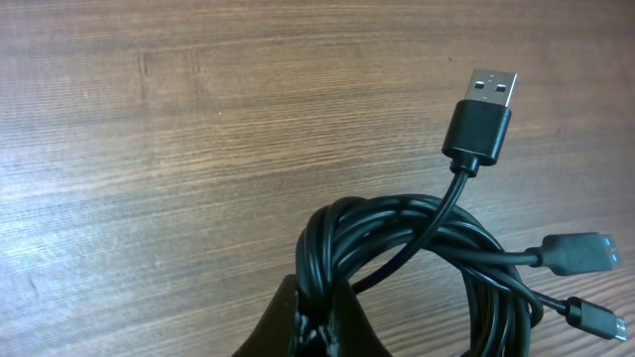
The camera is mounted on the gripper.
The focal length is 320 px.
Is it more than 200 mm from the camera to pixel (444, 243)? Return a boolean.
False
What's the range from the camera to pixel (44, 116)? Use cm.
20.6 cm.
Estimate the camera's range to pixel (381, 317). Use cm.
Approximately 22.9 cm.
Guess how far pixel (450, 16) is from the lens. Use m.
The depth is 0.308 m.
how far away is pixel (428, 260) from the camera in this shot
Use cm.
Roughly 24.7 cm from the viewpoint.
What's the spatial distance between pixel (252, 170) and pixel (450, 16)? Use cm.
Somewhere around 24.4 cm.
